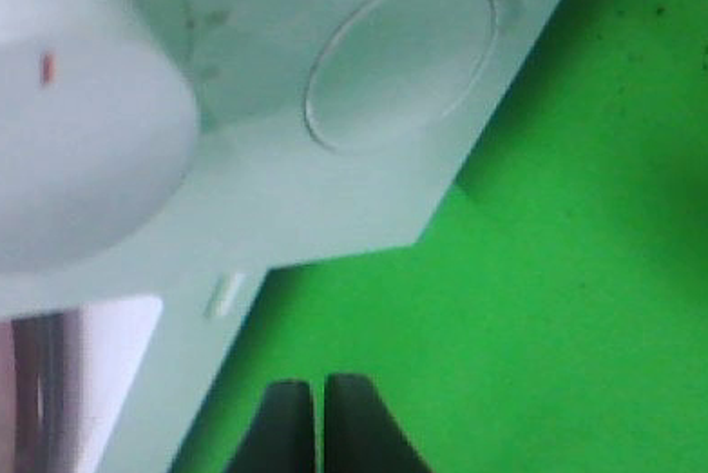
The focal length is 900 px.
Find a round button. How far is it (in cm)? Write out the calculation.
Pixel: (401, 62)
Opposite edges: (307, 117), (492, 6)
Size in the image = sqrt((492 - 307)^2 + (117 - 6)^2) = 216 px
Actual size: about 3.2 cm
Depth = focal length * actual size / size in the image = 900 * 3.2 / 216 = 13.3 cm
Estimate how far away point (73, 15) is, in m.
0.09
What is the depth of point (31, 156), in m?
0.09
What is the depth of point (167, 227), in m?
0.13
